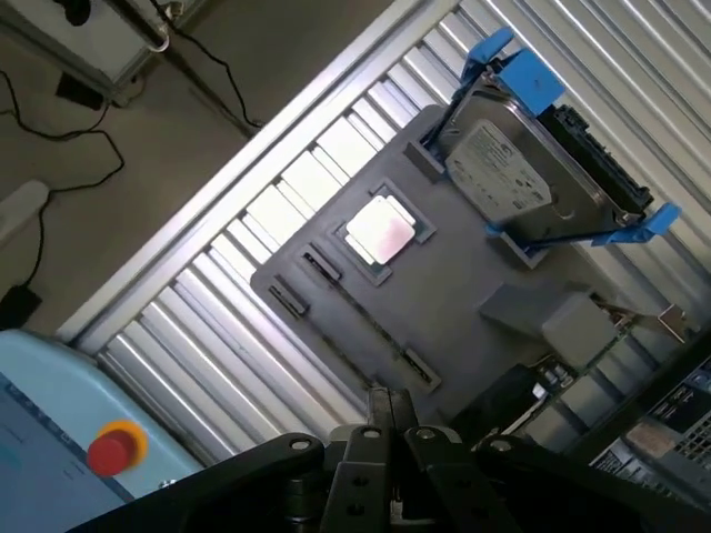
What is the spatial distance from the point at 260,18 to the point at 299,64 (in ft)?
0.555

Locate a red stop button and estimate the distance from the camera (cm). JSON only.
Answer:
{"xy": [117, 448], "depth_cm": 30.0}

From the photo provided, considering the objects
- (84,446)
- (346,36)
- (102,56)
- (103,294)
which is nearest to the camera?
(84,446)

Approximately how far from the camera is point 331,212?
34.6 centimetres

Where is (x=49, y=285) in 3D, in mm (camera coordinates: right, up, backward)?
(-862, -40, -1223)

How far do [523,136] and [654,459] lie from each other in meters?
0.250

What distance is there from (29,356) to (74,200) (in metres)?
1.084

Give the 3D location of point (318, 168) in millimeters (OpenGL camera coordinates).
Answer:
(-29, 84, -354)

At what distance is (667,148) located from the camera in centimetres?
35.1

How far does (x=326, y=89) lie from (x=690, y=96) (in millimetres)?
295

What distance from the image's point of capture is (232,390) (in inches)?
14.20

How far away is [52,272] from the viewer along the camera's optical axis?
1222mm

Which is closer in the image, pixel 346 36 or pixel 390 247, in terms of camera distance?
pixel 390 247

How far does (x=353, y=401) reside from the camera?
360 mm

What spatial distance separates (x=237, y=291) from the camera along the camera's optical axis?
0.359m

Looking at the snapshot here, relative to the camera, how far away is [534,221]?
27.3 centimetres

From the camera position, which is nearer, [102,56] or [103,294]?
[103,294]

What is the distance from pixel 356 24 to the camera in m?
1.177

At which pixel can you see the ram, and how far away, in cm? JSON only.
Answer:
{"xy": [361, 320], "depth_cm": 34.8}
